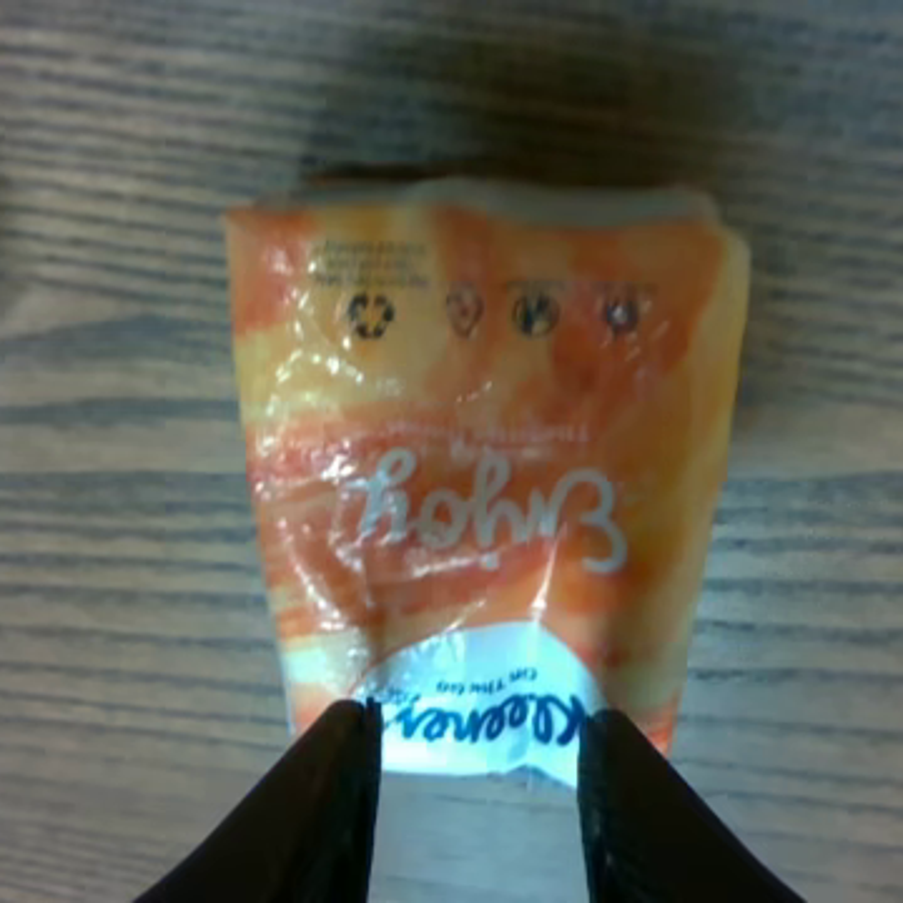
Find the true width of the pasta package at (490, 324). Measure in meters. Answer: around 0.053 m
